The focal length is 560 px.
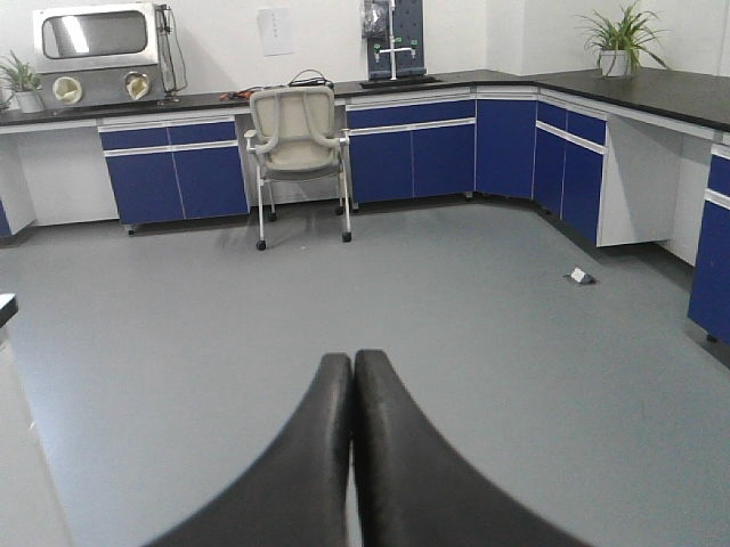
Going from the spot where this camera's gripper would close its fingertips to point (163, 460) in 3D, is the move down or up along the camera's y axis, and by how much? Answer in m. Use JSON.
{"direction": "down", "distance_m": 0.566}

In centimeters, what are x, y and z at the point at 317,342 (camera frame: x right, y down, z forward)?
(-13.1, 35.9, 211.5)

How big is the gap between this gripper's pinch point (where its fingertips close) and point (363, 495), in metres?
0.026

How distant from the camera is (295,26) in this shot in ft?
12.431

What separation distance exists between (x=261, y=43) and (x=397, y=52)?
92.3 cm

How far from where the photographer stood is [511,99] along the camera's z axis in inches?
126.04

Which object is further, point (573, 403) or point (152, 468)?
point (573, 403)

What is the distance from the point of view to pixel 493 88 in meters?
3.257

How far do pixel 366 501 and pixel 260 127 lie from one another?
2950 millimetres

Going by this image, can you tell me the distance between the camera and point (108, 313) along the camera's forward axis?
8.128ft

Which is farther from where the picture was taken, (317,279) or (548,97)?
(548,97)

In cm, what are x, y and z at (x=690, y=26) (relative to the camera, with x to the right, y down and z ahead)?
(174.1, -113.9, 290.5)

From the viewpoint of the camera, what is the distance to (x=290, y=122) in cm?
289.2

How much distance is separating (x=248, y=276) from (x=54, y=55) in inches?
71.23

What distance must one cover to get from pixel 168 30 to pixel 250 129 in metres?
0.869

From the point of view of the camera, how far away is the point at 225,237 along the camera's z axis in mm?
3344

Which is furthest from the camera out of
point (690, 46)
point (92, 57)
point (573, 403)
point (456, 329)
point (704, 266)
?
point (92, 57)

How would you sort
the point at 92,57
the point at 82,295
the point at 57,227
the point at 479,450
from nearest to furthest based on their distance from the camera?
the point at 479,450
the point at 82,295
the point at 92,57
the point at 57,227

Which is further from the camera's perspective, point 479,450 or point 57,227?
point 57,227

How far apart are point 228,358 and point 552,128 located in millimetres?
2019

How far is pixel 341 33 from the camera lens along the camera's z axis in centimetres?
383.4

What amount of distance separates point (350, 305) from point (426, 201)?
153.7 centimetres

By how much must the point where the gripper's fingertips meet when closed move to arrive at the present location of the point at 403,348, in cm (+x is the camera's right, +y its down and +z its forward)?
(18.4, 33.6, 191.9)

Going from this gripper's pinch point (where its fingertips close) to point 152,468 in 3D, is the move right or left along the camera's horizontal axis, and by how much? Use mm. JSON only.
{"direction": "left", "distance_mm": 548}

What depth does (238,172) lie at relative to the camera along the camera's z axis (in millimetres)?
3405

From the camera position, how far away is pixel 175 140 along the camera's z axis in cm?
329.6

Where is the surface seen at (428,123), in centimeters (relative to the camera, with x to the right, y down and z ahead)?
(45.9, -75.2, 340.0)
